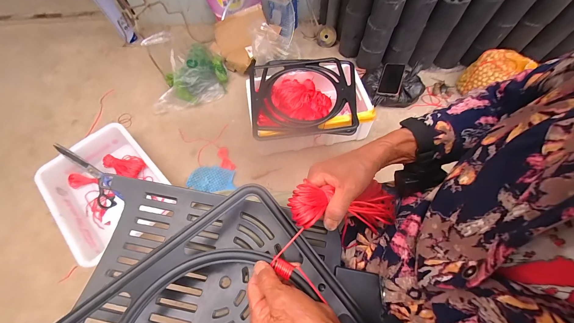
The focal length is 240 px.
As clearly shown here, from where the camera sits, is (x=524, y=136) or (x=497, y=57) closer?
(x=524, y=136)

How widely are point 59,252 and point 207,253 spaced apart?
830mm

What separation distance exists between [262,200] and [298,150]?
538mm

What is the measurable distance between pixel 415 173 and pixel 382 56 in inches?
31.60

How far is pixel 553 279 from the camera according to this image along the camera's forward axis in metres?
0.165

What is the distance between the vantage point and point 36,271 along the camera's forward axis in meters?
0.728

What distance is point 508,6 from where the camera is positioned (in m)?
0.808

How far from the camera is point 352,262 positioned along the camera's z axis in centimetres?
36.0

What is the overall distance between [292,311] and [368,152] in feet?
0.672

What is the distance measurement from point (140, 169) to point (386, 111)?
950mm

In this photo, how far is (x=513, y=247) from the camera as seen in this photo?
16.0 centimetres

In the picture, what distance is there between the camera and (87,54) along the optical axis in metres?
1.193

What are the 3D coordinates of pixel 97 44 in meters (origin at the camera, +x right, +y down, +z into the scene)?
(-0.978, -0.603, 1.246)

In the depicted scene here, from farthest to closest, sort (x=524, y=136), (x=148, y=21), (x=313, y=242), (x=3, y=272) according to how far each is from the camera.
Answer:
(x=148, y=21) > (x=3, y=272) > (x=313, y=242) > (x=524, y=136)

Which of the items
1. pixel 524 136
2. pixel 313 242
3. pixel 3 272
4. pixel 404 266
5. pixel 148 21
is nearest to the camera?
pixel 524 136

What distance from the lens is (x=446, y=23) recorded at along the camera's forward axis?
0.853m

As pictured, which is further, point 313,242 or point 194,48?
point 194,48

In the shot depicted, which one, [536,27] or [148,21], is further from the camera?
[148,21]

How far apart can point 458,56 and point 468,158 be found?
38.75 inches

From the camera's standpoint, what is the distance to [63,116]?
3.335 feet

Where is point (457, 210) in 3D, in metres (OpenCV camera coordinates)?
(0.169, 0.049, 0.240)

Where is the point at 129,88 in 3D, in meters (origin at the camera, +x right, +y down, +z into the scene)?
(-0.721, -0.335, 1.101)

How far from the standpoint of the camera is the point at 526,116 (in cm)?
22.6
